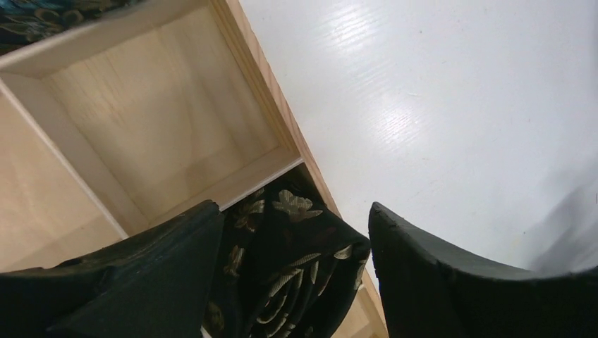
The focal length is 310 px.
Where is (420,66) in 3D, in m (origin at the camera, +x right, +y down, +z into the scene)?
(0.101, -0.092, 0.262)

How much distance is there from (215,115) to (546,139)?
36.5 centimetres

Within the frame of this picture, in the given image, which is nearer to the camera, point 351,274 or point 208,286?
point 208,286

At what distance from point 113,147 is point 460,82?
28.8cm

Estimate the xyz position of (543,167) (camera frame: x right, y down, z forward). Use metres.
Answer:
(0.282, -0.006, 0.355)

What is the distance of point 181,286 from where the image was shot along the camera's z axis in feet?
0.335

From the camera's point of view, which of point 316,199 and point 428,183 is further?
point 428,183

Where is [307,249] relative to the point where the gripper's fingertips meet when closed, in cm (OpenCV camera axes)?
(0.7, 2.5, 1.7)

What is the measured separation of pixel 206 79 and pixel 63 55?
2.96 inches

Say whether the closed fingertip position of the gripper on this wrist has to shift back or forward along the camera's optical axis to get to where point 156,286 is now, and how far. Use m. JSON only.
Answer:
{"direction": "back", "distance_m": 0.063}

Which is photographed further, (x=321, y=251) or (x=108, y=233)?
(x=108, y=233)

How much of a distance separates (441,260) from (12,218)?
23.0 cm

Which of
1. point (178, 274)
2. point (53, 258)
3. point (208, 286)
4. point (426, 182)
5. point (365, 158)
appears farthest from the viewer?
point (426, 182)

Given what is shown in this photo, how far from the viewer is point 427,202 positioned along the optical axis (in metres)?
0.300

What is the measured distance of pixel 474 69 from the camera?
284 millimetres

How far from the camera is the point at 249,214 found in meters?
0.184

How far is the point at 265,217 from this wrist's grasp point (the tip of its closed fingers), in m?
0.038

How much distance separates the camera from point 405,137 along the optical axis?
273 mm

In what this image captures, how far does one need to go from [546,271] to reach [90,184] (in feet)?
1.695

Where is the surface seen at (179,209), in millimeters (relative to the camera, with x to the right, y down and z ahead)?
(-85, 25, 209)

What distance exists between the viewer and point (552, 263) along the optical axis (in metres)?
0.405

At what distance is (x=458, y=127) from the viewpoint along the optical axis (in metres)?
0.293

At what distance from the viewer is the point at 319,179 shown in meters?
0.196

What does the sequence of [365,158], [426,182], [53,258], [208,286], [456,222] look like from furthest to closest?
[456,222], [426,182], [365,158], [53,258], [208,286]

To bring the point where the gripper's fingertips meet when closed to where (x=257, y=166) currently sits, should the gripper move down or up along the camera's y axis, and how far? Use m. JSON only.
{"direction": "up", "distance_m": 0.021}

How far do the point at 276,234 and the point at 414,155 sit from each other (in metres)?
0.167

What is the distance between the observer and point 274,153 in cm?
21.8
